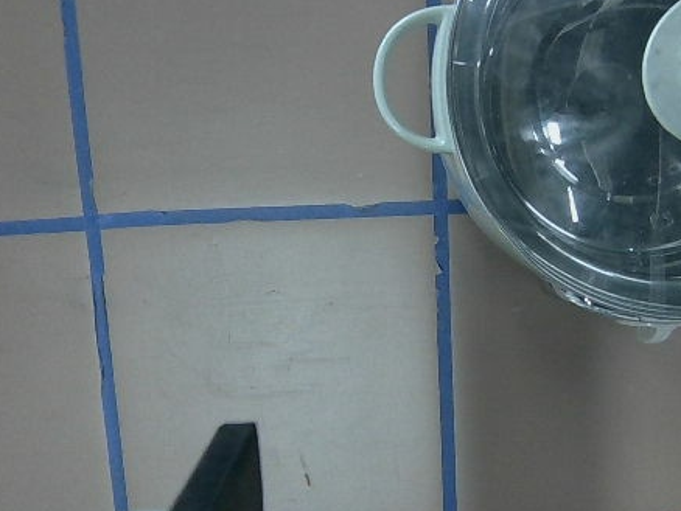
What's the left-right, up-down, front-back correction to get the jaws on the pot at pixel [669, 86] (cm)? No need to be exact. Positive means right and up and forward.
[9, 8, 17]
